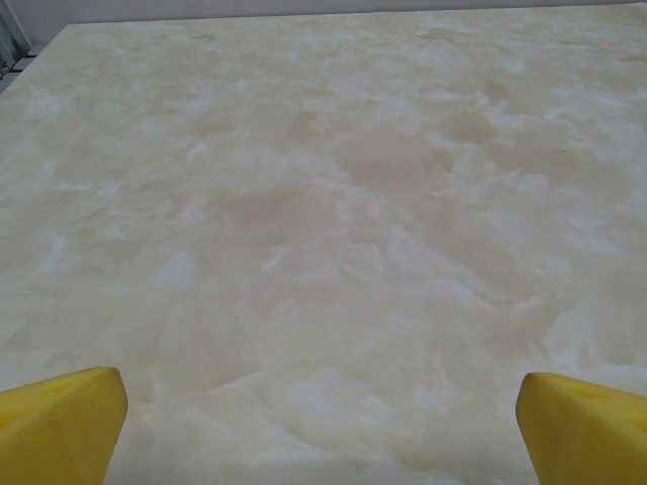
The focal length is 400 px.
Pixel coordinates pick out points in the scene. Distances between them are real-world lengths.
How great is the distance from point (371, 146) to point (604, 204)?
13.5 centimetres

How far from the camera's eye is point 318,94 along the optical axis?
29.6cm

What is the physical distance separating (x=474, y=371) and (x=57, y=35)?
1.523 ft

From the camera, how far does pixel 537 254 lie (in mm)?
195

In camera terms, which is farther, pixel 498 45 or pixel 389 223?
pixel 498 45

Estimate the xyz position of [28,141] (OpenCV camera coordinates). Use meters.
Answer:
(-0.198, -0.072, 0.271)

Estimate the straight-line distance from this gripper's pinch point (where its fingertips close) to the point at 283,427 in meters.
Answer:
0.064

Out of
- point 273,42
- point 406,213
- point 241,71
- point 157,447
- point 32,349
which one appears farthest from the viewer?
point 273,42

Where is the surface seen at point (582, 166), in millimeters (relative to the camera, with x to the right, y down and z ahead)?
(159, -48, 235)

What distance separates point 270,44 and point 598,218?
290mm

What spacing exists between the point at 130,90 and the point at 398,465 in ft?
1.037

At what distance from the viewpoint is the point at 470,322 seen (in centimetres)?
17.2

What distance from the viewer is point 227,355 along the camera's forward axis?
16.6 centimetres

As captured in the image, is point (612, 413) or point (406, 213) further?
point (406, 213)

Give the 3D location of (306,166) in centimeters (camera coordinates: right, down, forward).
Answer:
(-0.6, -4.9, 24.3)

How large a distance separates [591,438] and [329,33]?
0.374 metres

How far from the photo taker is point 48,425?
0.070m

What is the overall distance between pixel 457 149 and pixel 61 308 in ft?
0.773

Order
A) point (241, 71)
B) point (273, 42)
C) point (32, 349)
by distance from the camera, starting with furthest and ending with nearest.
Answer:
point (273, 42)
point (241, 71)
point (32, 349)

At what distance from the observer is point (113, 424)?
0.298 ft

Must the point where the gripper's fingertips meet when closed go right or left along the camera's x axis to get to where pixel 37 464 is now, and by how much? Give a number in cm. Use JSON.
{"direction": "left", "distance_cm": 4.9}

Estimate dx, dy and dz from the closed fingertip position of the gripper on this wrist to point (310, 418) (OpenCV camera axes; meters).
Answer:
(-0.003, 0.031, 0.055)

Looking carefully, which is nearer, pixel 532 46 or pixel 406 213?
pixel 406 213

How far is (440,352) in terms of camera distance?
0.164 meters

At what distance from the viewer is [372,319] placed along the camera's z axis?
175mm

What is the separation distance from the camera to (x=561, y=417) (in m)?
0.079

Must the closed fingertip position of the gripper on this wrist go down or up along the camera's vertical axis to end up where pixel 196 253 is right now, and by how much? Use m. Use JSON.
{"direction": "up", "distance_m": 0.031}
